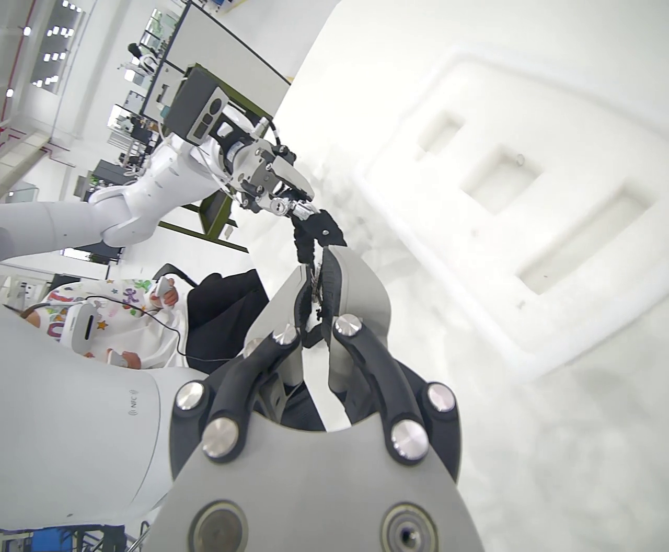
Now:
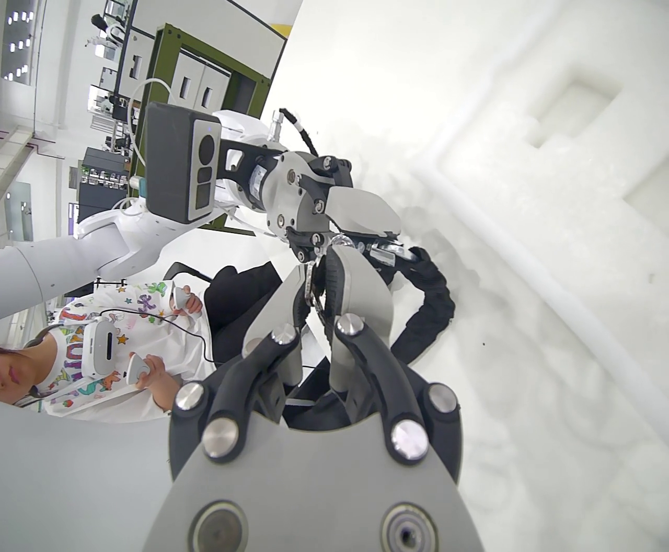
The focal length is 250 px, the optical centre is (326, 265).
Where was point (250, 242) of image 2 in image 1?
[240, 256]
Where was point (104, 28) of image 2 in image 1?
[139, 56]
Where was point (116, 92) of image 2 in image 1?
[141, 112]
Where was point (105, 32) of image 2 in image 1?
[138, 59]
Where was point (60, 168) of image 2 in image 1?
[69, 175]
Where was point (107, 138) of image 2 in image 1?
[121, 154]
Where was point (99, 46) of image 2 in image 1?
[130, 71]
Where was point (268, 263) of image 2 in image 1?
[252, 270]
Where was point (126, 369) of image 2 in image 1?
[100, 353]
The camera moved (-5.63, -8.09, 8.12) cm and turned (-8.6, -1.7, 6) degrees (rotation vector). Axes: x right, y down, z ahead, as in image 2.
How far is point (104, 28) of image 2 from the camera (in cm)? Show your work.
In image 1: (139, 56)
Lens distortion: too large to triangulate
Depth by eye ≈ 336.3 cm
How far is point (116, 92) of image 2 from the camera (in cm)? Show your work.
In image 1: (141, 112)
Lens distortion: too large to triangulate
Depth by eye ≈ 131.2 cm
